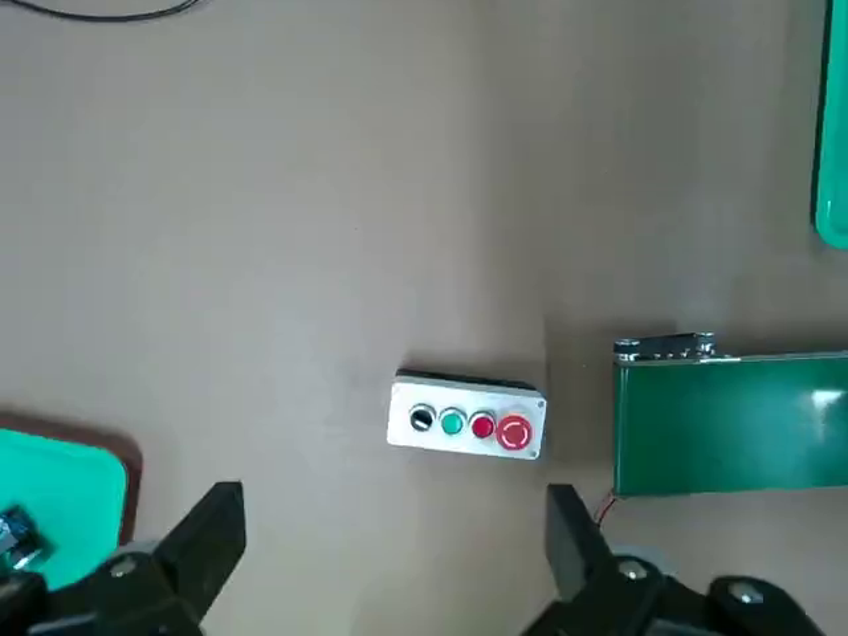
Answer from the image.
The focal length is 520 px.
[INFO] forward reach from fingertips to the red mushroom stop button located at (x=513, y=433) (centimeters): 38
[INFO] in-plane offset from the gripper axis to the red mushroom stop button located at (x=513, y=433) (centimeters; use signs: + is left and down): -9, 11
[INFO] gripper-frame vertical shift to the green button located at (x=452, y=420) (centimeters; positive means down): 10
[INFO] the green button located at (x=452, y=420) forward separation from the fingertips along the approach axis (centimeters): 39
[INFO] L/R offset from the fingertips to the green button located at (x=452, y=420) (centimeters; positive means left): -3
